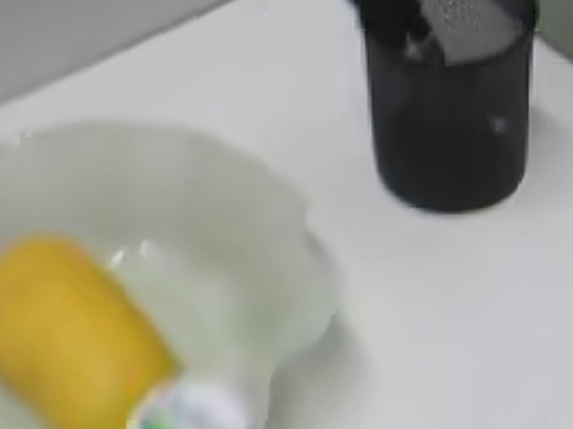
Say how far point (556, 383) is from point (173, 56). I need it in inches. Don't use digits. twelve inches
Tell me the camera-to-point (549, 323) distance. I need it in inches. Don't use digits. nineteen inches
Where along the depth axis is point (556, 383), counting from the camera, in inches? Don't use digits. eighteen inches
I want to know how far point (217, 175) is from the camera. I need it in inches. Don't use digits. twenty inches
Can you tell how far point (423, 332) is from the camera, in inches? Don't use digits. nineteen inches
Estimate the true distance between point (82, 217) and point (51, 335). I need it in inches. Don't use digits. four inches
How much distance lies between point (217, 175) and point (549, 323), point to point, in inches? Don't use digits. six inches
